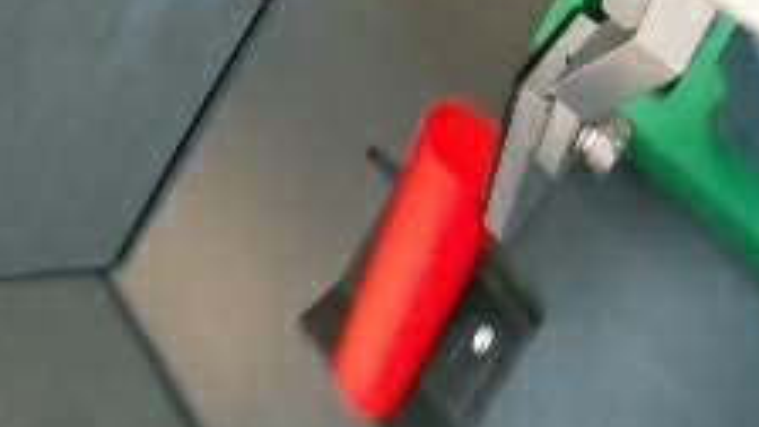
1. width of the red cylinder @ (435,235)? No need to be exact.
48 mm
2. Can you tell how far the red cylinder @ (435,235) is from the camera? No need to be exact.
That's 253 mm.
